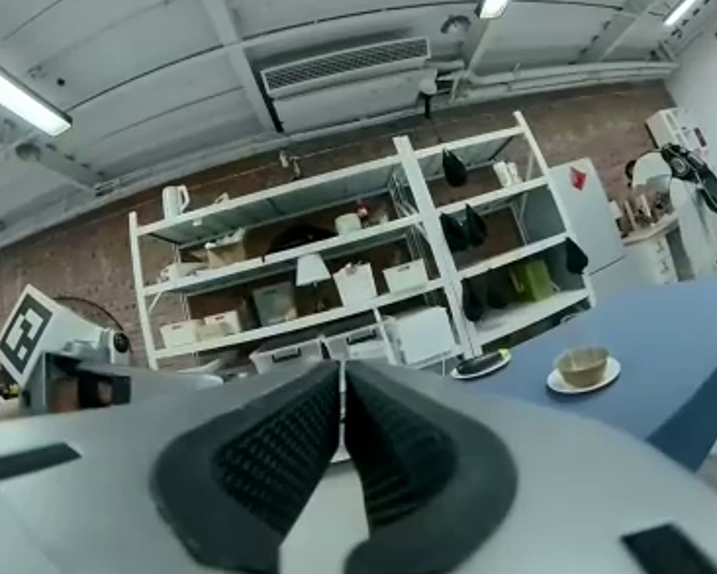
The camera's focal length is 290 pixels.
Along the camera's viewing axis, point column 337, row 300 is 221.6 centimeters out.
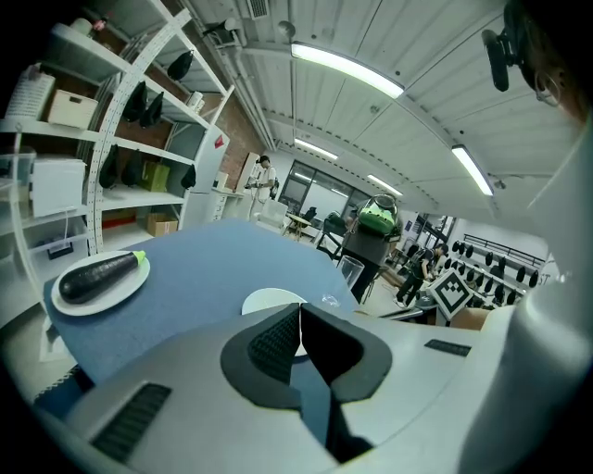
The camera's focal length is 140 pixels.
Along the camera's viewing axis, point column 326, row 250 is 233.8 centimeters out.
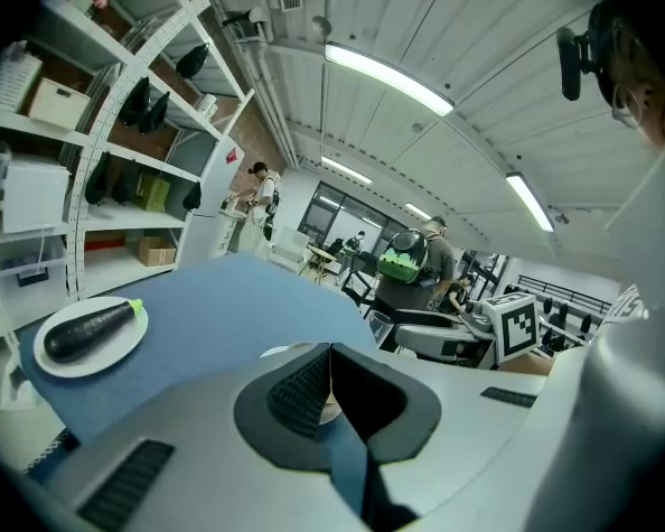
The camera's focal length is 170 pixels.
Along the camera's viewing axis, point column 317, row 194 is 428.3 centimeters out.
